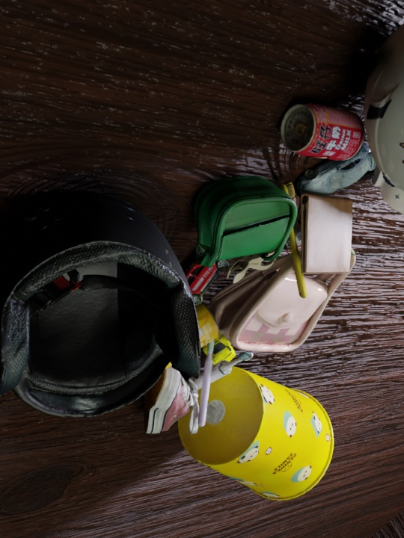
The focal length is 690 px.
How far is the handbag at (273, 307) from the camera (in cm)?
110.6
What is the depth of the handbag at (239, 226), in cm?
92.7
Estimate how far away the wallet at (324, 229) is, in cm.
99.9
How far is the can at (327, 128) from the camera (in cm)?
88.3
